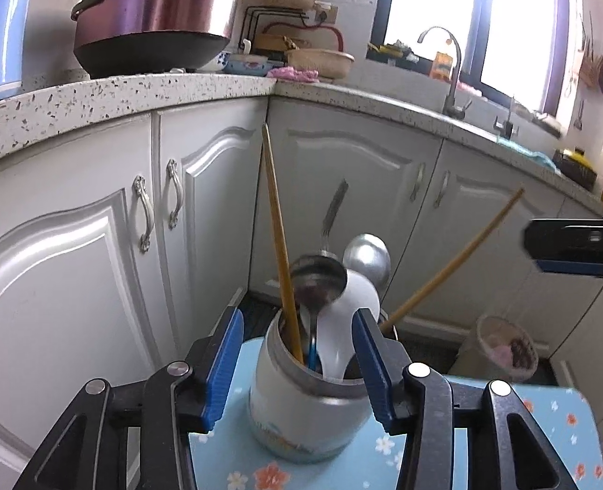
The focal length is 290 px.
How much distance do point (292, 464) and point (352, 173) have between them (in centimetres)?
66.8

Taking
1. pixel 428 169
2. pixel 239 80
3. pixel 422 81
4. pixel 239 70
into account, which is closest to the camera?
pixel 239 80

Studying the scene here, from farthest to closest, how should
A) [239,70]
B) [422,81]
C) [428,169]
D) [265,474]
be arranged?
1. [422,81]
2. [239,70]
3. [428,169]
4. [265,474]

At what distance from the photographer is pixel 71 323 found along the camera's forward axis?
0.761ft

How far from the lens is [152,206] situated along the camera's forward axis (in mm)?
355

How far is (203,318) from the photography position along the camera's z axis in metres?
0.658

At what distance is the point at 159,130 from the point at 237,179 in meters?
0.331

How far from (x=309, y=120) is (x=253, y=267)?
518 mm

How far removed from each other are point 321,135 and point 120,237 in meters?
0.551

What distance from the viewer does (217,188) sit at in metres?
0.553

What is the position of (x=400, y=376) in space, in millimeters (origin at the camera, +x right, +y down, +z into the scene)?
(30, 40, 77)

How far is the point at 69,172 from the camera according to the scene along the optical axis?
0.194m

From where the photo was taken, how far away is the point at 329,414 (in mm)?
151

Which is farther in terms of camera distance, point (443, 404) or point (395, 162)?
point (395, 162)

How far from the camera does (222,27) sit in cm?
39.1

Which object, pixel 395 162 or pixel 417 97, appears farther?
pixel 417 97

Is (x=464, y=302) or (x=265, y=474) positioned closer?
(x=265, y=474)

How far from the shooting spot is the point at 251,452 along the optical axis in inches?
7.88

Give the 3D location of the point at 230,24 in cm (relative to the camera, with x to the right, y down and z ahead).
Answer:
(-13.2, -41.9, 41.6)

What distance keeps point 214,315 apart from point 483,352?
30.33 inches

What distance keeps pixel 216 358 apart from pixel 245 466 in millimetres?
184

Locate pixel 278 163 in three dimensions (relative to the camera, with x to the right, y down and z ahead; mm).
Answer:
(-63, -221, 761)

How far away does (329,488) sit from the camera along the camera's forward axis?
179 mm
